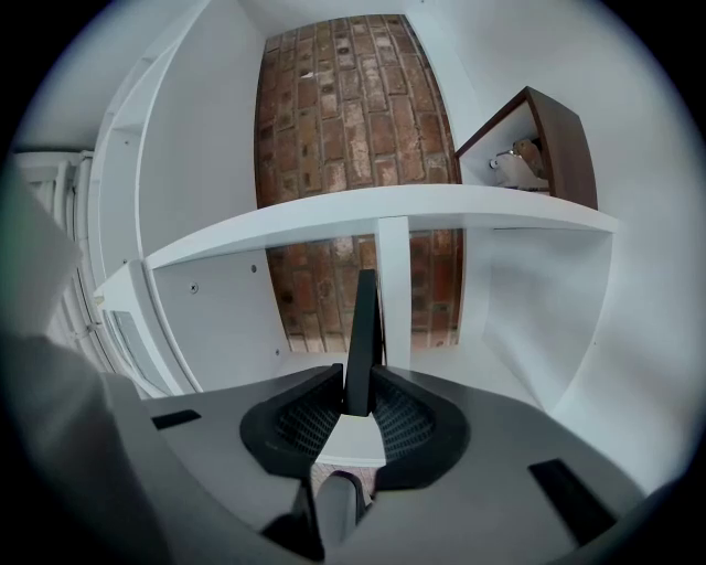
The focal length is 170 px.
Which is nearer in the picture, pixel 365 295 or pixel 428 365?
pixel 365 295

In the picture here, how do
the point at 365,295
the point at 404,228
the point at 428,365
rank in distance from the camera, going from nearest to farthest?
the point at 404,228
the point at 365,295
the point at 428,365

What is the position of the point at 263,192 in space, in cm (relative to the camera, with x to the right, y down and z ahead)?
(-23.8, -23.0, 36.4)

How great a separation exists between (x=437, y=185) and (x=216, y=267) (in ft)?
0.887

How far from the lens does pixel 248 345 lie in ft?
0.805

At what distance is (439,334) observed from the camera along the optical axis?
41.8 centimetres

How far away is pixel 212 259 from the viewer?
0.616 feet

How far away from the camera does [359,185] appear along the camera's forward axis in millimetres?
344

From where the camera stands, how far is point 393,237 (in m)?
0.079

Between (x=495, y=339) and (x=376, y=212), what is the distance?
1.236 ft

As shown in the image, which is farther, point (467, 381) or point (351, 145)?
point (351, 145)

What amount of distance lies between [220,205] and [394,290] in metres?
0.306

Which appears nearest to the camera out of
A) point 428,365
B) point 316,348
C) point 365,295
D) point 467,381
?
point 365,295

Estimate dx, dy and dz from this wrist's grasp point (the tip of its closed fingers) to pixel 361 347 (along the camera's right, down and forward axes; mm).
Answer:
(11, -7, 8)

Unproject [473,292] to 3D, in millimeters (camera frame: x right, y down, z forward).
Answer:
(243, 22, 302)

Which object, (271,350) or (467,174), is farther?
(271,350)

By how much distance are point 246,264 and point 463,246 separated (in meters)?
0.408

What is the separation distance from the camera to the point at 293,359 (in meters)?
0.353

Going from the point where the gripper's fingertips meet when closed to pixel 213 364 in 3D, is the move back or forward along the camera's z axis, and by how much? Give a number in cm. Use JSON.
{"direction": "forward", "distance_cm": 6.3}

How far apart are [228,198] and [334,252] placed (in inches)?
9.62

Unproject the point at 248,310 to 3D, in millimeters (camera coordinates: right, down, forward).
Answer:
(-187, 49, 259)

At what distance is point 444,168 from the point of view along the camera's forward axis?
0.311m

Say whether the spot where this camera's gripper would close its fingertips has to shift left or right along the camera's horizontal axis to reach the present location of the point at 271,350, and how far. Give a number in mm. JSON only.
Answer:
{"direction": "left", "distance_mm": 166}

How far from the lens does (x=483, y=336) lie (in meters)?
0.316

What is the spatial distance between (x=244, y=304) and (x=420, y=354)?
0.357 metres

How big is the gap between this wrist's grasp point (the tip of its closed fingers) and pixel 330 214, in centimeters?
9.1

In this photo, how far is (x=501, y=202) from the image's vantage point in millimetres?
67
